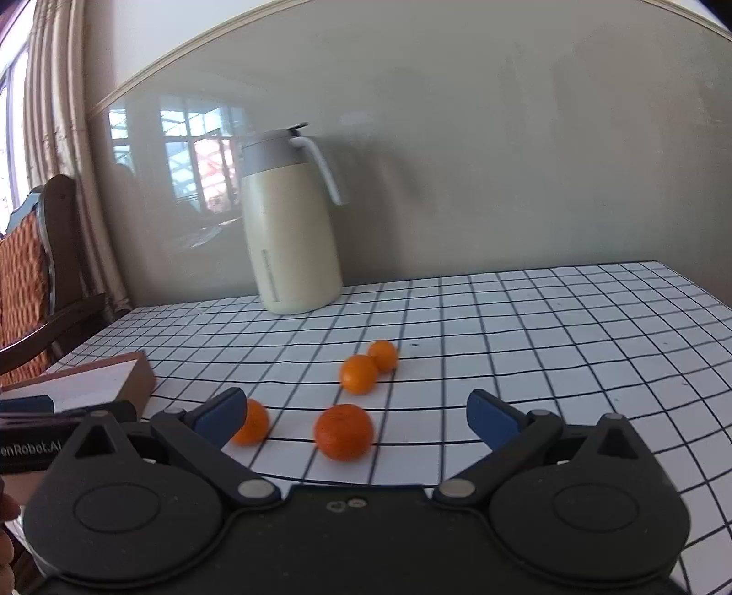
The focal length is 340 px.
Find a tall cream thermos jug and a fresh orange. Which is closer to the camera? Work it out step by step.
Tall cream thermos jug: at (291, 242), depth: about 47.1 cm
Fresh orange: at (359, 372), depth: about 29.3 cm
Compare the depths: 29.3 < 47.1
Answer: fresh orange
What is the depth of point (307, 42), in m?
0.462
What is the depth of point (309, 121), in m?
0.524
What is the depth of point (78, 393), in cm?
34.5
